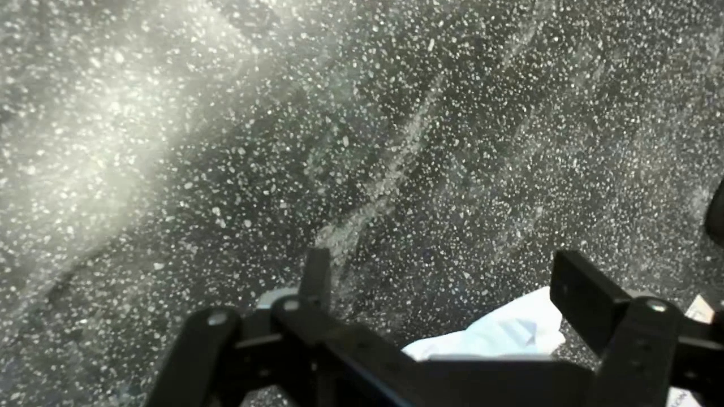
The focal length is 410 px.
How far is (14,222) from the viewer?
189 millimetres

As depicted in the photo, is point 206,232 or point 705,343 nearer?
point 705,343

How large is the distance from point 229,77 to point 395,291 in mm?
152

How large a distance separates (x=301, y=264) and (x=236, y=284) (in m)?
0.04

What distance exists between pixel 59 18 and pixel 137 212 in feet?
0.30

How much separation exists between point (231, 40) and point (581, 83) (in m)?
0.22

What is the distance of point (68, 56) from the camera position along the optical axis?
0.607ft

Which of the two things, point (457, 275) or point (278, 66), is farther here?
point (457, 275)

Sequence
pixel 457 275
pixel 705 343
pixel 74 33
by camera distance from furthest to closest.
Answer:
pixel 457 275 > pixel 74 33 > pixel 705 343

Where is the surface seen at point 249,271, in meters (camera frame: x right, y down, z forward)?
(-0.062, 0.036, 0.225)

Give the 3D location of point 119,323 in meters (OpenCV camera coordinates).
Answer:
(-0.123, 0.059, 0.210)

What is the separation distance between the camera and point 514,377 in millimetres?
90

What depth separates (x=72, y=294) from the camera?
201 mm

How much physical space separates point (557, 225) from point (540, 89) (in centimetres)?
9.2

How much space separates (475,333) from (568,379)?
13.0cm

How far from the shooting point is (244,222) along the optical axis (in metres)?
0.22

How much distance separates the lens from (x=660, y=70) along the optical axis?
287mm

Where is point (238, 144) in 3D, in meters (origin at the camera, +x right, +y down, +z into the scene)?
(-0.064, -0.031, 0.213)

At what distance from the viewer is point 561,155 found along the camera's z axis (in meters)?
0.27

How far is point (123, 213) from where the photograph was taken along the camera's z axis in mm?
202

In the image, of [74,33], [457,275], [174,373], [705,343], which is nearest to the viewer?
[174,373]

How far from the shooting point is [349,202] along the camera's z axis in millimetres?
236

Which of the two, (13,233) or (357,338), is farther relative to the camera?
(13,233)
